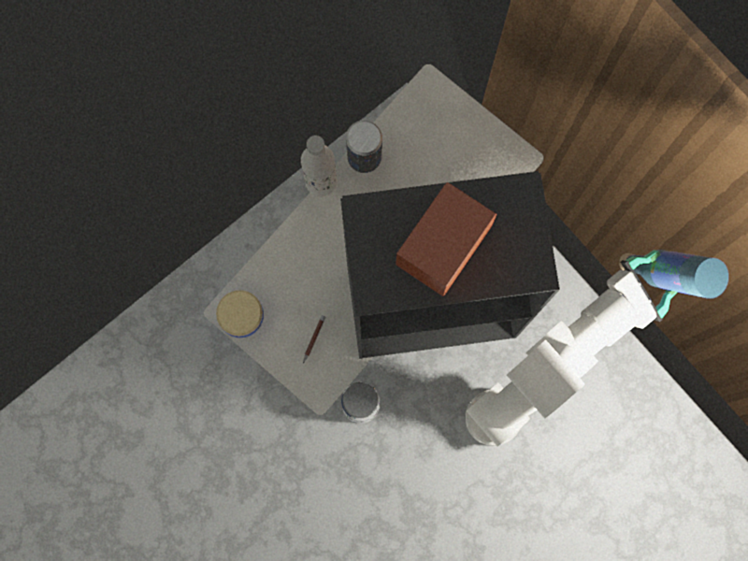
Question: How far away from the viewer does pixel 237,230 sit? (in m)
Answer: 2.1

Question: How far is the jar seen at 360,402 from me, looking through this camera? (in m)
Answer: 2.0

Question: Guess how far the bottle seen at 683,273 is from the lens. (in m)
Answer: 1.7

Question: Next, the distance between the bottle seen at 683,273 and the can seen at 239,313. (in m)
Answer: 0.8

